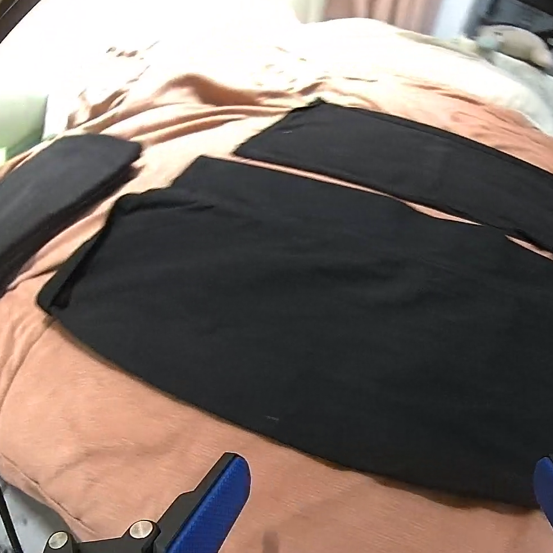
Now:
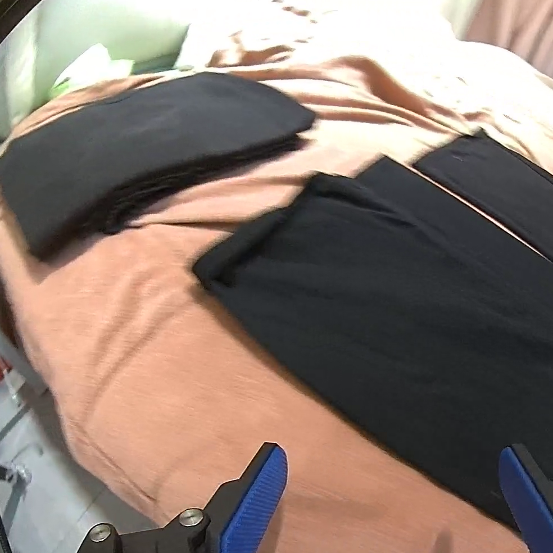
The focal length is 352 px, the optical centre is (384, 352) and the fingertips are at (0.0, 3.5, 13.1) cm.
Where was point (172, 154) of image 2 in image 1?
[28, 222]
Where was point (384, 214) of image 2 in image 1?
[188, 207]
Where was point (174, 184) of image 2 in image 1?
[33, 245]
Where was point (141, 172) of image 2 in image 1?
[6, 247]
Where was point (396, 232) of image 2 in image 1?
[200, 218]
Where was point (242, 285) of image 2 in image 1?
[72, 304]
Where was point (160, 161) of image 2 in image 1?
[18, 232]
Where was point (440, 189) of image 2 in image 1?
[259, 167]
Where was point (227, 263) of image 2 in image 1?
[58, 291]
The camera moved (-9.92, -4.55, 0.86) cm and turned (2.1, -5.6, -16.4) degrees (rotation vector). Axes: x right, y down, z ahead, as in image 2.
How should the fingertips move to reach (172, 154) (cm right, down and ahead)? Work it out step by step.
Match in image 1: (28, 222)
Lens distortion: too large to triangulate
Depth by eye ≈ 19.2 cm
Right of the camera ≈ -15.5 cm
Down from the camera ≈ -14.5 cm
From the fingertips = (right, down, depth) - fingertips = (-15.5, -14.5, 19.2) - (0.0, 3.5, 13.1) = (-15.5, -18.0, 6.1) cm
Between the fingers? no
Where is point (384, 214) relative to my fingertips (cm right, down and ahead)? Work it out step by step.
Match in image 1: (188, 207)
Lens distortion: too large to triangulate
Depth by eye ≈ 24.8 cm
Right of the camera ≈ 0.0 cm
Down from the camera ≈ -10.2 cm
From the fingertips = (right, down, depth) - fingertips = (0.0, -10.2, 24.8) - (0.0, 3.5, 13.1) = (0.0, -13.7, 11.7) cm
Between the fingers? no
